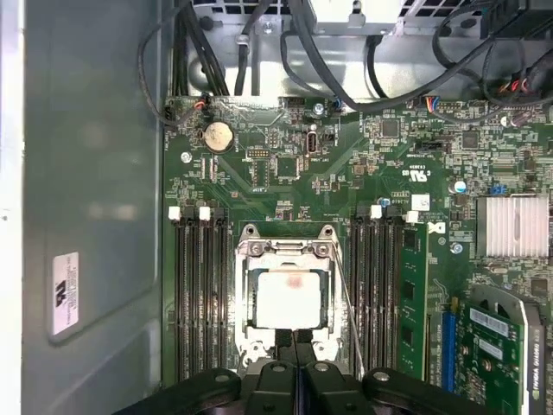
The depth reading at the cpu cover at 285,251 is nine inches.
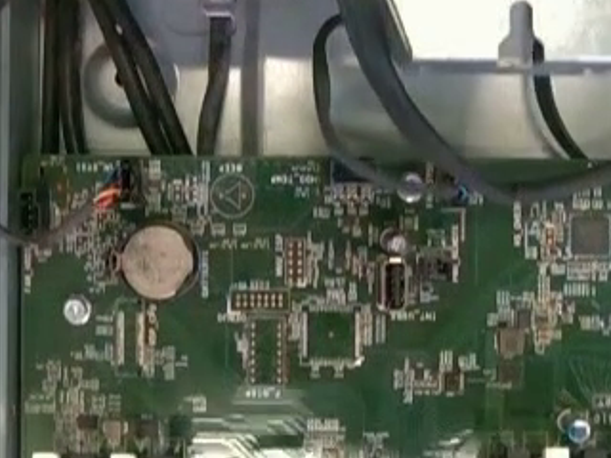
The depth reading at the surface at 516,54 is five inches.
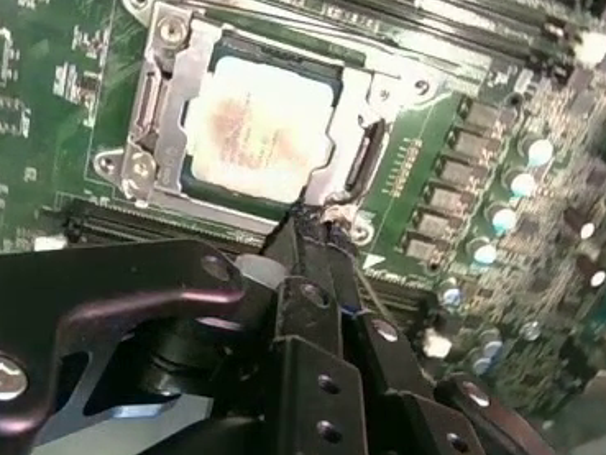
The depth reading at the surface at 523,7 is eight inches.
